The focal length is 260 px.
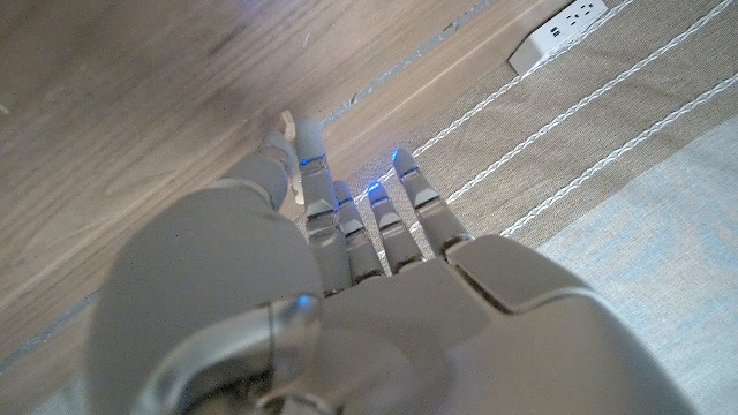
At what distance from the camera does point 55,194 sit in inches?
5.76

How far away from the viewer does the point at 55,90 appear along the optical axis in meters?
0.106

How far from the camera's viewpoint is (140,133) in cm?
14.5

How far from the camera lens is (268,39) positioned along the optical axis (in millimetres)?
145

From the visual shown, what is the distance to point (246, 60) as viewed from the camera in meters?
0.147

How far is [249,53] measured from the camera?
145 mm

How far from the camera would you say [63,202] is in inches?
6.08

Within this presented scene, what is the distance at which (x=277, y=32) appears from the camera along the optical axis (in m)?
0.144
